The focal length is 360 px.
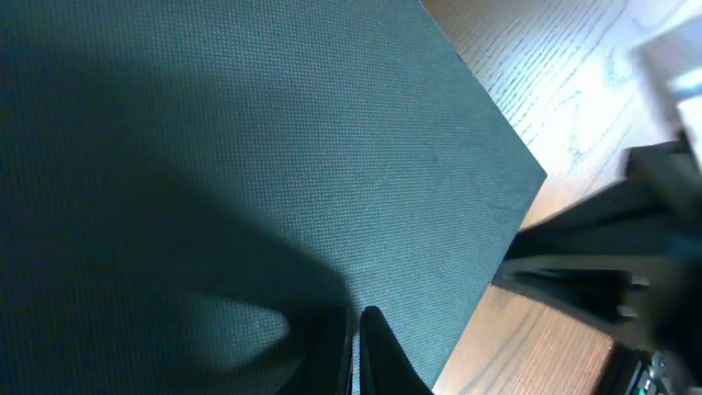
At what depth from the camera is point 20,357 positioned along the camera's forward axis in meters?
0.068

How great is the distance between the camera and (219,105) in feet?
0.282

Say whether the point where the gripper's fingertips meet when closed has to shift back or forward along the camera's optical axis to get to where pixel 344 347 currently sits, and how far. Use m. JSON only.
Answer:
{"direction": "back", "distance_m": 0.025}

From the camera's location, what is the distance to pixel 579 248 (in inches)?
6.07

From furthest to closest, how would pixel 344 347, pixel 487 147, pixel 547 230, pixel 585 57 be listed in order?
pixel 585 57, pixel 547 230, pixel 487 147, pixel 344 347

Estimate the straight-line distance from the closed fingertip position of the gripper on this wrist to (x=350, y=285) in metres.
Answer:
0.011

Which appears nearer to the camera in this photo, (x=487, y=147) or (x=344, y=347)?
(x=344, y=347)

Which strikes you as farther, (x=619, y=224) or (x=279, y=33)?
(x=619, y=224)

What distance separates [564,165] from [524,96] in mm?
72

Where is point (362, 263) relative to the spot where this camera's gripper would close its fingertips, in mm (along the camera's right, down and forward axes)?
(4, -15, 9)

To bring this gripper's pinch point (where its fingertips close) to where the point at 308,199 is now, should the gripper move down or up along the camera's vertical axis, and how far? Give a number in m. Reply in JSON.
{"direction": "up", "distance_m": 0.033}

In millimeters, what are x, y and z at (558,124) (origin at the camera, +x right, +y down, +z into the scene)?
(169, -61, 292)

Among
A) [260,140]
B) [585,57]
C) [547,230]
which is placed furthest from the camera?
[585,57]

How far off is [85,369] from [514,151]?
0.488 ft

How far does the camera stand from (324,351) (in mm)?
67

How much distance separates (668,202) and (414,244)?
0.119 m

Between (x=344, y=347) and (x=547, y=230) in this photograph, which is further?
(x=547, y=230)

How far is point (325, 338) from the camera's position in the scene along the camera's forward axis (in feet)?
0.241

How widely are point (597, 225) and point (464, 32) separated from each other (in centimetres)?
15.5

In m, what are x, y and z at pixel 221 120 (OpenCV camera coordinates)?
(-0.032, -0.019, 0.086)

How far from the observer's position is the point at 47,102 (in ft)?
0.230

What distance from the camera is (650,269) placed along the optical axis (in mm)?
139

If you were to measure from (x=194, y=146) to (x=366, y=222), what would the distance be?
5.1 cm

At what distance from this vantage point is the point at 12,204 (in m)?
0.068

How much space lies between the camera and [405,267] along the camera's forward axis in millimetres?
112

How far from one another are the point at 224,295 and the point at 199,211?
0.021 meters

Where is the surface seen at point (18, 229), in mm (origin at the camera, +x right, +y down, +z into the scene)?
(-65, 6, 68)
